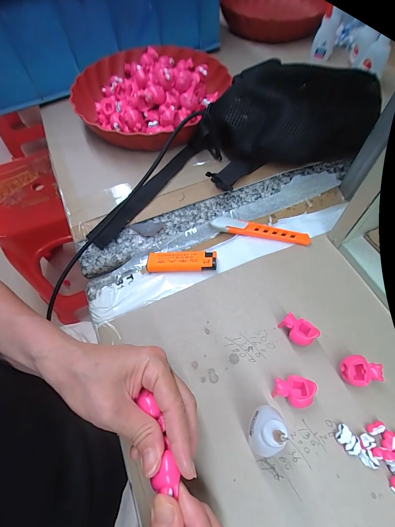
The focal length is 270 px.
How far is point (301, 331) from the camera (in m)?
0.253
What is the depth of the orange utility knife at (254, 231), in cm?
32.8
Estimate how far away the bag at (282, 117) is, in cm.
35.6
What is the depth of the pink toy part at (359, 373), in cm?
24.1
